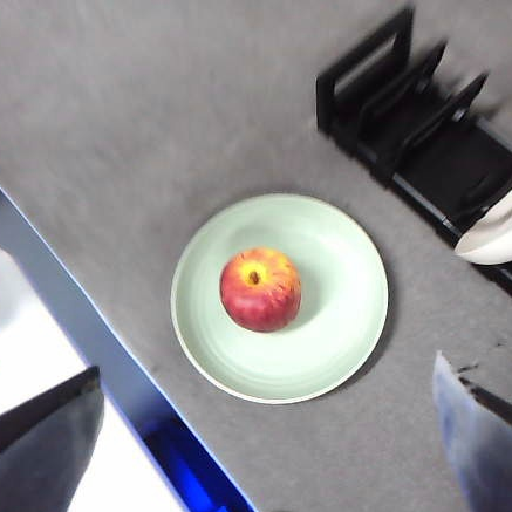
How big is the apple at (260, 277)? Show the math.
True size ≈ 7.2 cm
Opposite edges: (260, 247), (260, 330)
Size in the image = 330 - 247 = 83 px
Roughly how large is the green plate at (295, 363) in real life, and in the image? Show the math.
True size ≈ 19.8 cm
Opposite edges: (171, 298), (387, 298)
Size in the image = 387 - 171 = 216 px
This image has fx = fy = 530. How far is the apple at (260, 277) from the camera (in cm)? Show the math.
Distance from the camera = focal length · true size / size in the image = 530 · 7.2 / 83 = 46.0 cm
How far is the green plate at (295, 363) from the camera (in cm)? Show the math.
Distance from the camera = focal length · true size / size in the image = 530 · 19.8 / 216 = 48.6 cm
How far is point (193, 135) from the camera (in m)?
0.580
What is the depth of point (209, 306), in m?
0.500
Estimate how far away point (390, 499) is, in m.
0.440
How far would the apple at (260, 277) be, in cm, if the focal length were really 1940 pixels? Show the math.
Distance from the camera = focal length · true size / size in the image = 1940 · 7.2 / 83 = 168.3 cm
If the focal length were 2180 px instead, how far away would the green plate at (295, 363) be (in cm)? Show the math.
Distance from the camera = focal length · true size / size in the image = 2180 · 19.8 / 216 = 199.8 cm
